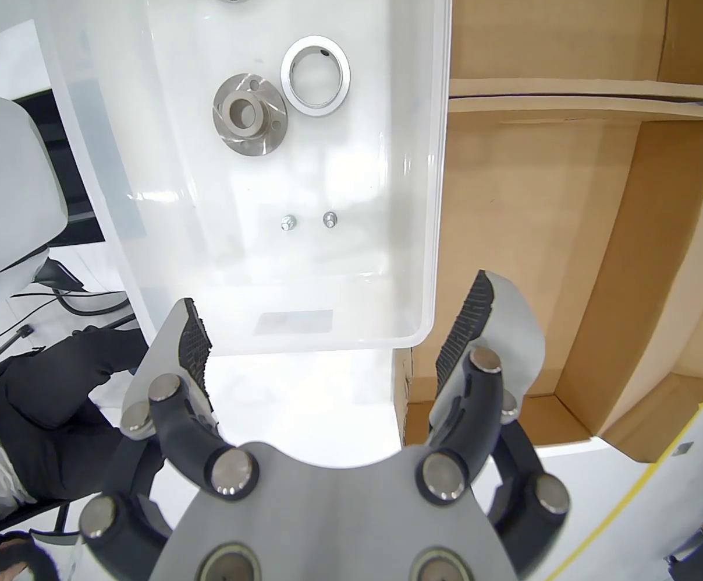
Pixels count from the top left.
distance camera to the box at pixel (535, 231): 25.7 cm
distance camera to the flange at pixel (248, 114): 19.4 cm
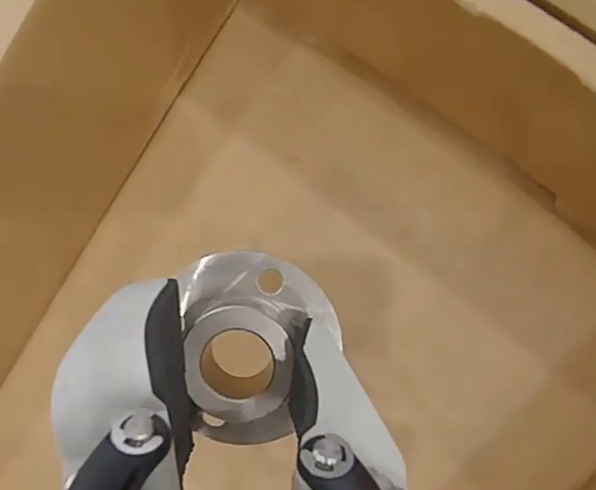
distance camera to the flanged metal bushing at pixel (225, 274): 12.9 cm
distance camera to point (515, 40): 12.0 cm
